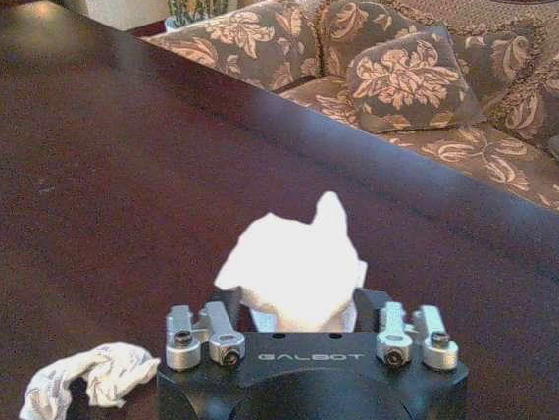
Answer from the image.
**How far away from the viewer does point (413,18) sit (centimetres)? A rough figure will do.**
124 cm

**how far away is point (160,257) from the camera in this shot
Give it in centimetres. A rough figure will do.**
25 cm

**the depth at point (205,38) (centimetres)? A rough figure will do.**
110 cm

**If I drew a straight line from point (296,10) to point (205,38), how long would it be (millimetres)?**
409 mm

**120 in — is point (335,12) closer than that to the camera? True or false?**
true

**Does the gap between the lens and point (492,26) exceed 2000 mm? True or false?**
false

